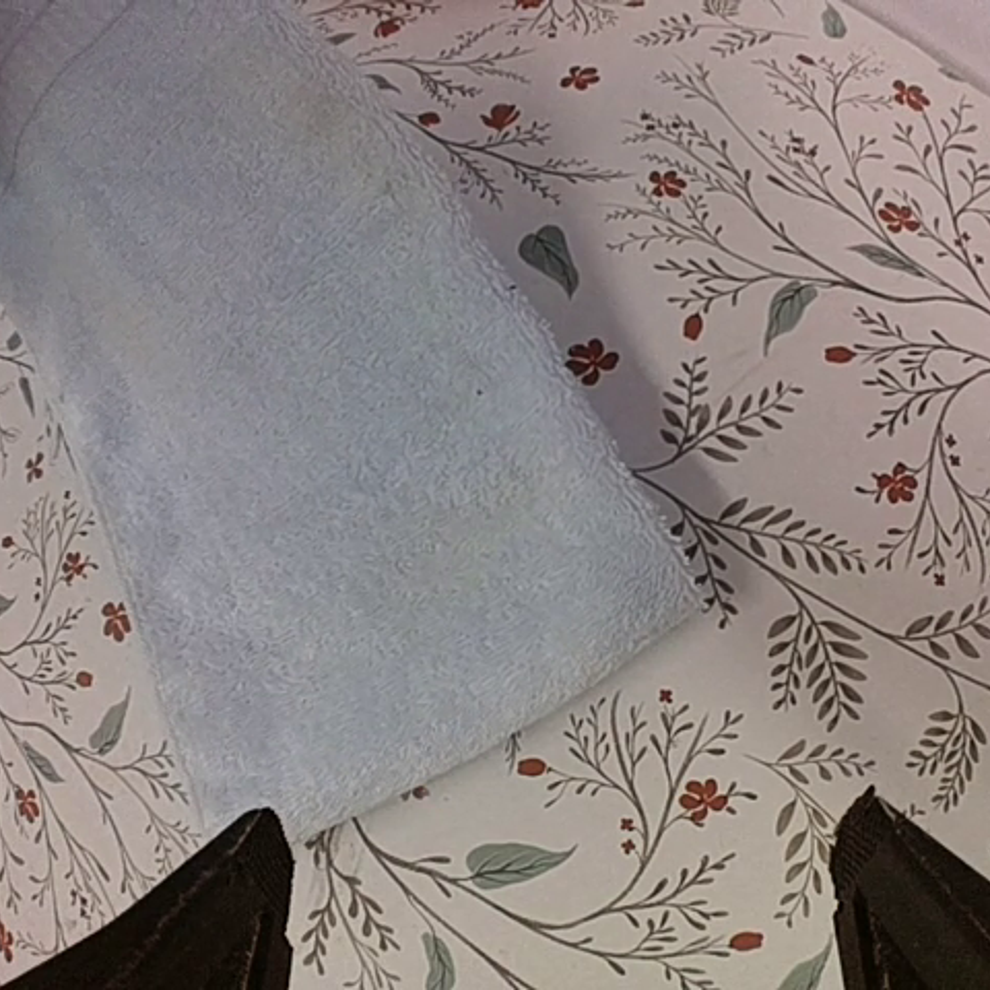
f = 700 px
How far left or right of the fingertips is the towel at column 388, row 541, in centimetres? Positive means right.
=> -5.3
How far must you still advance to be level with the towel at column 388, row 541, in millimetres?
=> 128
